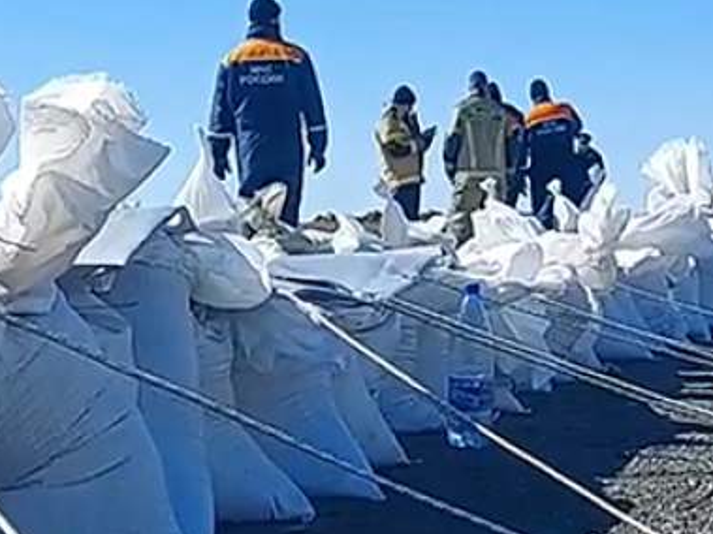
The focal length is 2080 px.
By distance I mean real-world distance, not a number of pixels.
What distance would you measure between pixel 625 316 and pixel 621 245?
27.6 inches

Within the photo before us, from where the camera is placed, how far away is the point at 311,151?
10.1m

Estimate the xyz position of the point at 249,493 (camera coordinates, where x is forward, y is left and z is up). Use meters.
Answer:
(5.06, 0.26, -0.55)

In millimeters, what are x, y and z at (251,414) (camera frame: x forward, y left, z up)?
(5382, 273, -383)

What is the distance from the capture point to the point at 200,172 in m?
6.00

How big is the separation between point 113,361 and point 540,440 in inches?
128

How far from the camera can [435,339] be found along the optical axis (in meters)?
7.25

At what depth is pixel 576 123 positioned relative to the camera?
1569cm

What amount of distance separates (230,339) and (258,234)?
8.99 feet

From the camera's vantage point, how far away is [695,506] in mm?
5829

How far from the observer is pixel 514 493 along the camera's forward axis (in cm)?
594

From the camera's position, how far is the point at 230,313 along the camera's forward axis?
5261 millimetres

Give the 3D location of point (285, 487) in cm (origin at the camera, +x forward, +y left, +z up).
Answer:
(517, 18, -55)

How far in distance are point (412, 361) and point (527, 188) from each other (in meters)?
8.13

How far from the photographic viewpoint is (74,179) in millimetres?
3930

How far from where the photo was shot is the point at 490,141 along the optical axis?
13575 millimetres

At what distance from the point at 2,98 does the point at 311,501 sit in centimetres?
196

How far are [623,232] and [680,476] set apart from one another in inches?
173
